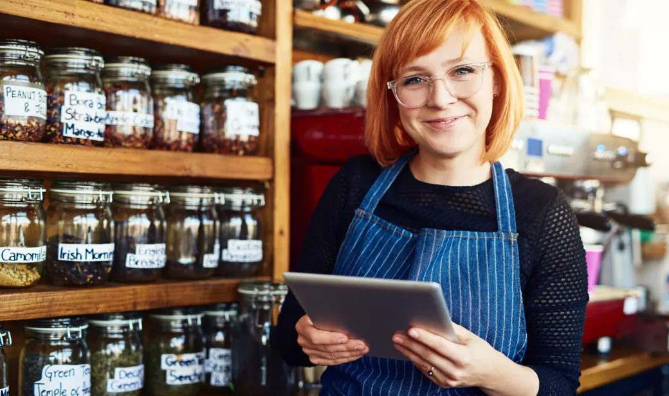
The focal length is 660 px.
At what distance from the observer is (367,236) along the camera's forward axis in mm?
1233

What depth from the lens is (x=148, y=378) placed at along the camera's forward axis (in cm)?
143

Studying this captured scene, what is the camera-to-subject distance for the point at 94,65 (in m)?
1.31

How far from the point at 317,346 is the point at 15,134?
2.22ft

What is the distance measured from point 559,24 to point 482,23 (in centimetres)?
145

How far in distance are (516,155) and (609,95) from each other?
1241 millimetres

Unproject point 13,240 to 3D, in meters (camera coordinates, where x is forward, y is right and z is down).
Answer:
(1.20, -0.59, 0.08)

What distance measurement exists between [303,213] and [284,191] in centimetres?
13

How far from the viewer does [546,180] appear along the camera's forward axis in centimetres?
258

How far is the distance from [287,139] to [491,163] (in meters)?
0.54

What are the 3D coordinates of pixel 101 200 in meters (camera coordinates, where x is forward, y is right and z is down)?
(1.31, -0.46, 0.01)

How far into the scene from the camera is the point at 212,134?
1504mm

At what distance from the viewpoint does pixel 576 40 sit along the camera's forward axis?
255 cm

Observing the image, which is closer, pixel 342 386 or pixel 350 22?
pixel 342 386

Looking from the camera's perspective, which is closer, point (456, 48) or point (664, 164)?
point (456, 48)

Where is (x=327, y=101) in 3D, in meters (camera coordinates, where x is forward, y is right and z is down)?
(1.73, -0.02, -0.25)

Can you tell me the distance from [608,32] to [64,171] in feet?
9.05

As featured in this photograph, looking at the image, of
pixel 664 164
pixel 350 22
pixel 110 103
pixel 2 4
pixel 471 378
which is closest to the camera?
pixel 471 378

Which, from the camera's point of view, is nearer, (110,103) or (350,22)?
(110,103)

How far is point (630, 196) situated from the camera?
2436 millimetres

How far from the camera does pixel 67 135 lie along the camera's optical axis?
4.17 ft

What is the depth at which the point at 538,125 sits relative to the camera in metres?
1.77

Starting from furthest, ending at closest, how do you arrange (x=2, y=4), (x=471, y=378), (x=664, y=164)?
(x=664, y=164) > (x=2, y=4) > (x=471, y=378)
